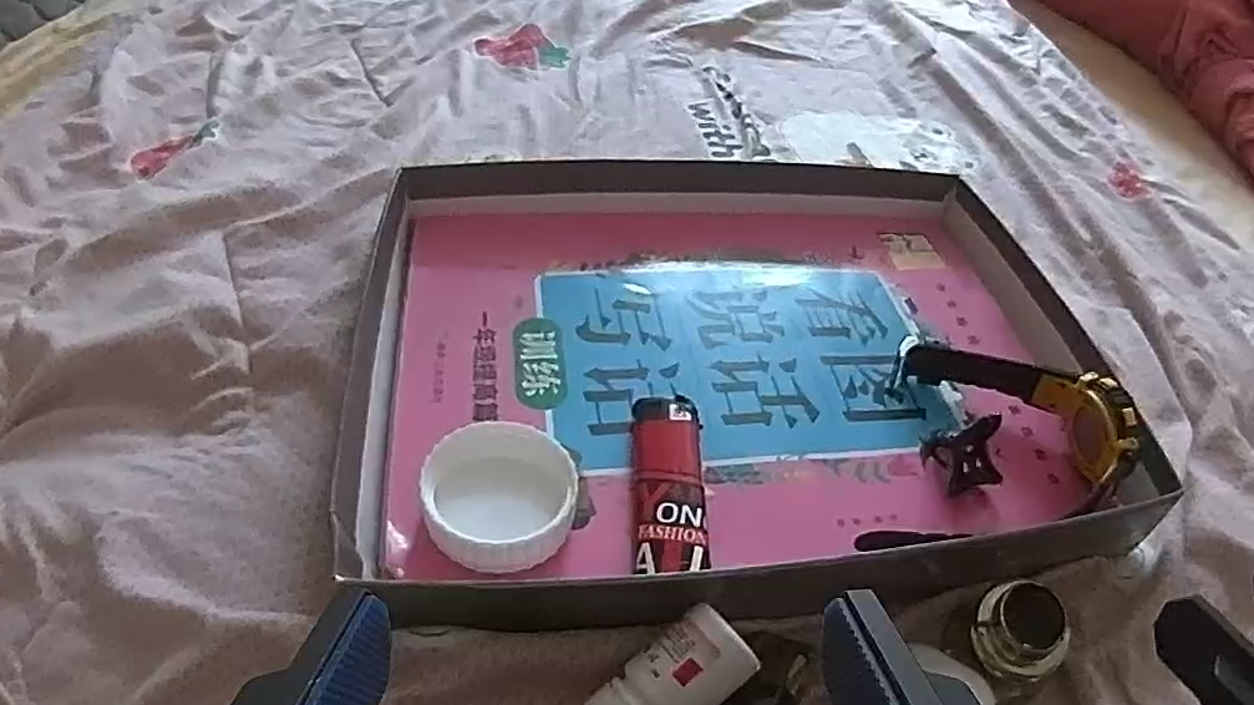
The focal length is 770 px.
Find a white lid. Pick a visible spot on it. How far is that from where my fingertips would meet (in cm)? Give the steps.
Where the fingertips would meet: pixel (611, 600), depth ≈ 13.1 cm
White lid: pixel (499, 497), depth ≈ 24.3 cm
Ahead = object depth − fingertip depth = 24.3 − 13.1 = 11.2 cm
Right of the fingertips ≈ -3.6 cm
Down from the fingertips ≈ -0.4 cm
Total distance = √(ahead² + right² + down²) = √(11.2² + (-3.6)² + (-0.4)²) = 11.8 cm
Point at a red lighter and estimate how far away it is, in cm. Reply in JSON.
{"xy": [670, 488], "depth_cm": 25.2}
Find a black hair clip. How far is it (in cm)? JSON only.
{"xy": [969, 460], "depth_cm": 26.6}
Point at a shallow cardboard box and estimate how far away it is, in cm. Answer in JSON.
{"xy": [366, 341], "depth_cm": 27.4}
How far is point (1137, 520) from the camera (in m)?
0.24
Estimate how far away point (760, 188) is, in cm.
38.4
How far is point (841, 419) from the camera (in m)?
0.29
